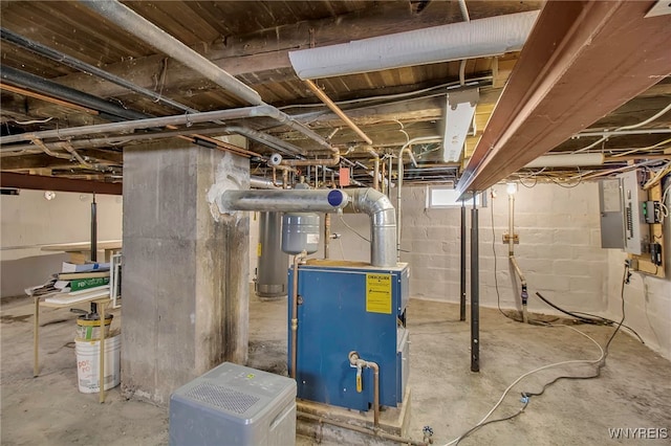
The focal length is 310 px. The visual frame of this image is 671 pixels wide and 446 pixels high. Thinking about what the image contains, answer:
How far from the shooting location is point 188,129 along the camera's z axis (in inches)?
75.8

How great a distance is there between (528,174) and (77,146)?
471cm

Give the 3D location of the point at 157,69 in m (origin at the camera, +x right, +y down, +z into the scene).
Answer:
(-0.87, -0.75, 1.51)

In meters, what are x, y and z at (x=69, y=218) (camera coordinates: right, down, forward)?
(-4.97, -0.09, 5.75)

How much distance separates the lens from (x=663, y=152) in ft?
9.21

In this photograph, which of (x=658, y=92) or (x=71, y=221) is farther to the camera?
(x=71, y=221)

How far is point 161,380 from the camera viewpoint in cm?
226

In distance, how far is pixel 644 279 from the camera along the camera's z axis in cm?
355

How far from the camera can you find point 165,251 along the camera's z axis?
223 centimetres

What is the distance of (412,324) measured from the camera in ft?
13.3

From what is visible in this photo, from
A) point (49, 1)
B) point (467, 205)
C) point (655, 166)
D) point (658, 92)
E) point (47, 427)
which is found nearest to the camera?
point (49, 1)

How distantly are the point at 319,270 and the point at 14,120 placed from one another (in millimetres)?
2398

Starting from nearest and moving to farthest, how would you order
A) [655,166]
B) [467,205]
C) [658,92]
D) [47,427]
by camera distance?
1. [658,92]
2. [47,427]
3. [655,166]
4. [467,205]

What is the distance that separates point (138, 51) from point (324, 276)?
1558mm

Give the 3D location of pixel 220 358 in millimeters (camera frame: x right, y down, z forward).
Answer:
(-885, 1046, 2373)

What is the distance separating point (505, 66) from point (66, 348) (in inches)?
176

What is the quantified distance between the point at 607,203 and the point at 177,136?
462 centimetres

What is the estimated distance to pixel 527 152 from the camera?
1277mm

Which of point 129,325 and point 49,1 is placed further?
point 129,325

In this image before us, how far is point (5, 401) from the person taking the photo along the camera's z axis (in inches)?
89.4

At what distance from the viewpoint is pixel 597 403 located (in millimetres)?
2326

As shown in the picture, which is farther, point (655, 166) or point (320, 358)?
point (655, 166)

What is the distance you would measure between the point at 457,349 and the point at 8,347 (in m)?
4.71
